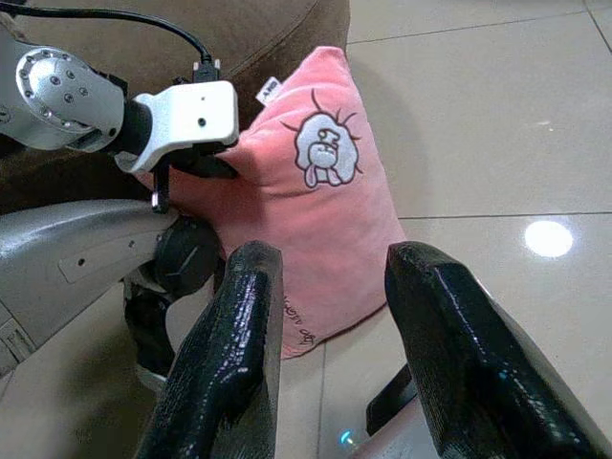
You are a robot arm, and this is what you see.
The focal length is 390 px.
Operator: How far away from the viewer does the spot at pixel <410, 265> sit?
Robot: 3 inches
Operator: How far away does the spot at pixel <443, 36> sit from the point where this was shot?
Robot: 36 inches
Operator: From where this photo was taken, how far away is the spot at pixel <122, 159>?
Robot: 13 inches
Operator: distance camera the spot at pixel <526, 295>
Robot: 22 inches
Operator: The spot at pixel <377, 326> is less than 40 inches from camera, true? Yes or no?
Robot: Yes
